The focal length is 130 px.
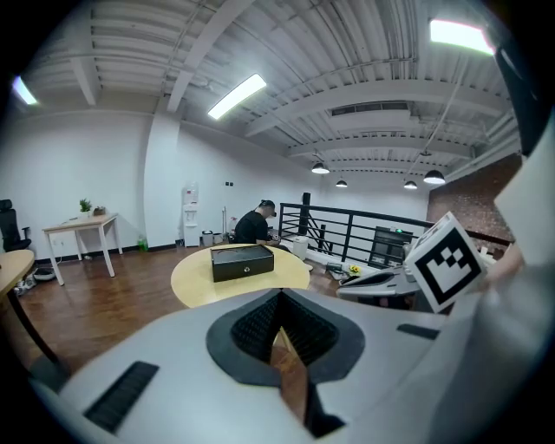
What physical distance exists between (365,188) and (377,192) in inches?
22.02

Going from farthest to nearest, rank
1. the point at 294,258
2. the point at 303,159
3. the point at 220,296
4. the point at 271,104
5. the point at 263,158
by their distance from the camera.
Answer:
1. the point at 303,159
2. the point at 263,158
3. the point at 271,104
4. the point at 294,258
5. the point at 220,296

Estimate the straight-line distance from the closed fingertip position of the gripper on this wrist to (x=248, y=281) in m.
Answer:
0.396

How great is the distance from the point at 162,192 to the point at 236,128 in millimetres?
2260

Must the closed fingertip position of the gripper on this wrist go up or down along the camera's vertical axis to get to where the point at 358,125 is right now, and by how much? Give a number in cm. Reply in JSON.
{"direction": "up", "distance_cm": 189.5}

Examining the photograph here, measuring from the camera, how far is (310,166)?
5562 mm

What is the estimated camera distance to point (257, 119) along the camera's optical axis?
8.470 feet

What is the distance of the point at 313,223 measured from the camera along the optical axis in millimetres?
4152

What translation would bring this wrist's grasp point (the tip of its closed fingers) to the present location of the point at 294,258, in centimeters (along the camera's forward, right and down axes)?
(57.2, 7.1, 13.3)

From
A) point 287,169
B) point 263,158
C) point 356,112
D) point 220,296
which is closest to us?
point 220,296

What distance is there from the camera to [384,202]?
183.34 inches

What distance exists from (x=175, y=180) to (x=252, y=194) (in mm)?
1970

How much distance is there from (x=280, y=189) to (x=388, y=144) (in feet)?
11.164

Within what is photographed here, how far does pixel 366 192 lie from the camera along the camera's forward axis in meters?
5.066

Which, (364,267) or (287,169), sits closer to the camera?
(364,267)

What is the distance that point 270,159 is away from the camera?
3826 millimetres

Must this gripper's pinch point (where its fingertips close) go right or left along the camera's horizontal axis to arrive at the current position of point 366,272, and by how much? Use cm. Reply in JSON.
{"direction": "right", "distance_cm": 125.1}

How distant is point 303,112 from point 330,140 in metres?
1.798

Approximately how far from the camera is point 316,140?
3454 millimetres

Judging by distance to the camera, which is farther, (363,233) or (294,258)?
(363,233)

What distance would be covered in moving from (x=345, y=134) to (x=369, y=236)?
4.080 m

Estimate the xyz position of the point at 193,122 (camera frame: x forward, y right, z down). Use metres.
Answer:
(2.034, -1.785, -2.114)

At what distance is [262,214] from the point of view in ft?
5.572

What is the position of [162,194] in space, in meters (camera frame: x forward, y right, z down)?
(1.877, -2.112, -0.530)

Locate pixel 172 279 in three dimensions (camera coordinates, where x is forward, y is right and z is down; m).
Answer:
(0.385, -0.399, 0.208)

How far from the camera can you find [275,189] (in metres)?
4.197
